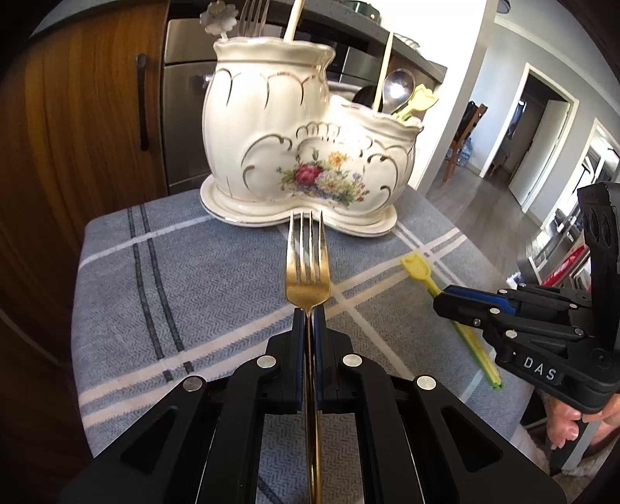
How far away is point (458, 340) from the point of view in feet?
0.537

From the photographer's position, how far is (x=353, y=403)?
6.6 cm

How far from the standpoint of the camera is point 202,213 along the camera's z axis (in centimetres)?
20.5

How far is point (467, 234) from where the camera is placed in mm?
1337

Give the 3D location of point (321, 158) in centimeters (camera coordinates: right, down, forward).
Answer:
(0.8, -6.7, 15.4)

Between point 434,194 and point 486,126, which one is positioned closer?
point 434,194

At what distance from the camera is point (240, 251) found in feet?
0.604

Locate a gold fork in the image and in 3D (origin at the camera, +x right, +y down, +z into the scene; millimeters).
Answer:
[307, 279], at (-2, 14, 144)

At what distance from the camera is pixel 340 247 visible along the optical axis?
0.209m

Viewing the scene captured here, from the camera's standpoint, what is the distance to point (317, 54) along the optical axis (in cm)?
10.5

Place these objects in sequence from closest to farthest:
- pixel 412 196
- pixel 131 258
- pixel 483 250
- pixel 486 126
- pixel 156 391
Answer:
pixel 156 391 < pixel 131 258 < pixel 412 196 < pixel 483 250 < pixel 486 126

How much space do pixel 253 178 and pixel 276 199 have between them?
3.1 centimetres

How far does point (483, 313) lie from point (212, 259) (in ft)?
0.640

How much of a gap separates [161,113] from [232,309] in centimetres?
32.2

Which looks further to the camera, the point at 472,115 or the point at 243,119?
the point at 472,115

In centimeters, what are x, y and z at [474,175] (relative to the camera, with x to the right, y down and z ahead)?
(224.4, -109.5, 255.0)

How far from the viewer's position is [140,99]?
0.679 ft

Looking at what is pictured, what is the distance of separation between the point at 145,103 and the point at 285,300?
335 mm
